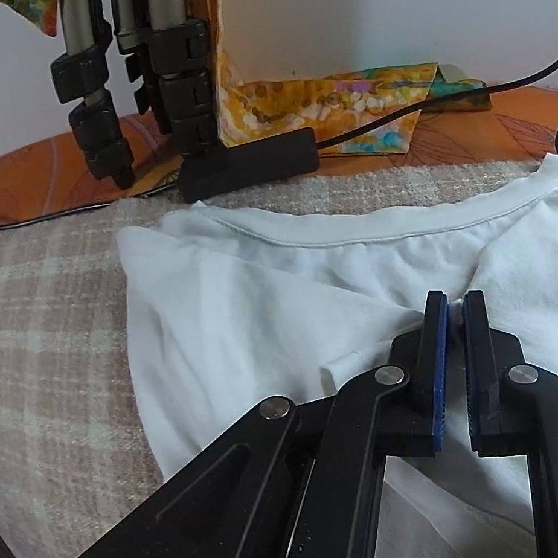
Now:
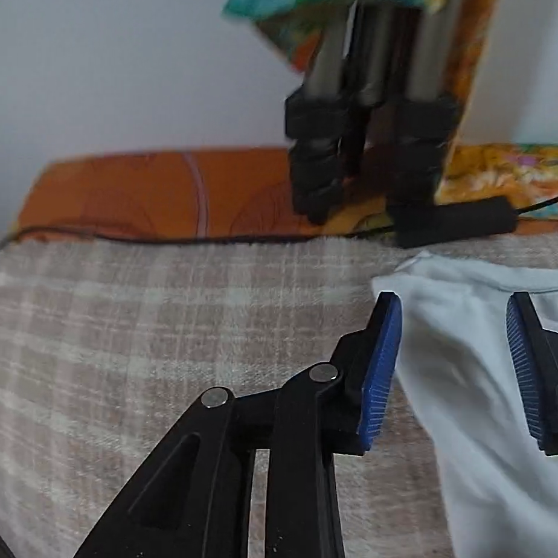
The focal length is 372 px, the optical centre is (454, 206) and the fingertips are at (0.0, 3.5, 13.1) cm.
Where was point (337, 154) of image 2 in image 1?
[116, 109]
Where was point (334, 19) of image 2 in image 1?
out of view
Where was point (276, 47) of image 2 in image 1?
[31, 22]
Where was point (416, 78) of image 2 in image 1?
[154, 8]
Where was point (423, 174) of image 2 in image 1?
[195, 114]
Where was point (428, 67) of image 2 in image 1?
out of view
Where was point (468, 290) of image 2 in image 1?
[234, 246]
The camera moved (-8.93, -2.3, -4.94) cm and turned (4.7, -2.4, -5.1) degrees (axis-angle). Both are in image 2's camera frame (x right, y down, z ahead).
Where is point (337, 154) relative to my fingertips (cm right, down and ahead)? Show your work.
Same point in image 1: (116, 109)
Lens distortion: too large to triangulate
Estimated depth ≈ 16.5 cm
Right of the camera ≈ -5.4 cm
Down from the camera ≈ -2.4 cm
Offset = (right, down, depth) - fingertips = (-5.4, -2.4, 16.5) - (0.0, 3.5, 13.1) = (-5.4, -5.9, 3.4) cm
Would the fingertips close on that exact spot? no
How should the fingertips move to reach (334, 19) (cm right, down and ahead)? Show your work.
Same point in image 1: out of view, so can't triangulate
Estimated depth ≈ 11.6 cm
Right of the camera ≈ -4.3 cm
Down from the camera ≈ -6.7 cm
Offset = (right, down, depth) - fingertips = (-4.3, -6.7, 11.6) - (0.0, 3.5, 13.1) = (-4.3, -10.2, -1.5) cm
Would the fingertips close on that exact spot? no
